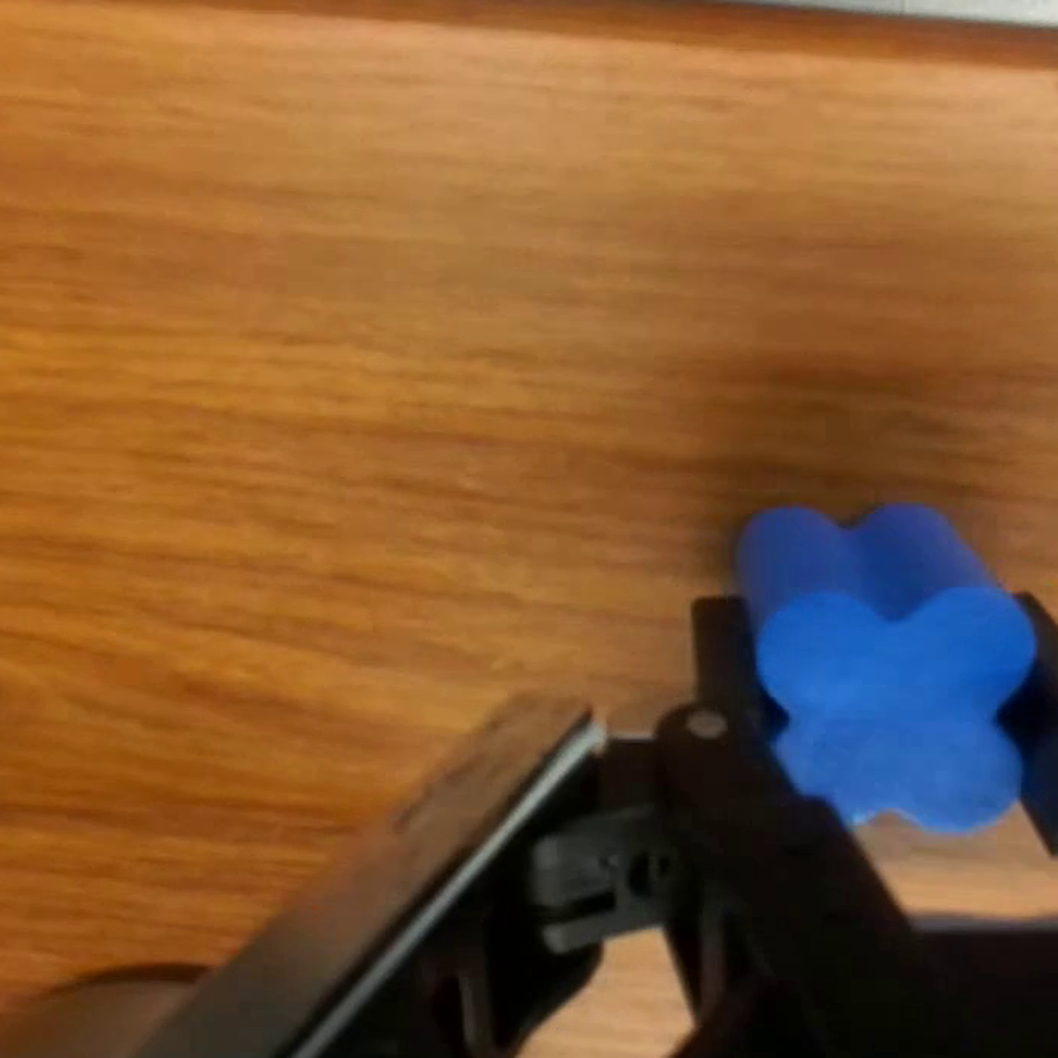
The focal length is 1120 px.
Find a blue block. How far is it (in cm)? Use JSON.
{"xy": [893, 632], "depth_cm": 14.9}
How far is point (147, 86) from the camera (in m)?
0.18
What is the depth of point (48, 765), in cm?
21.3
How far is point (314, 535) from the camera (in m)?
0.20
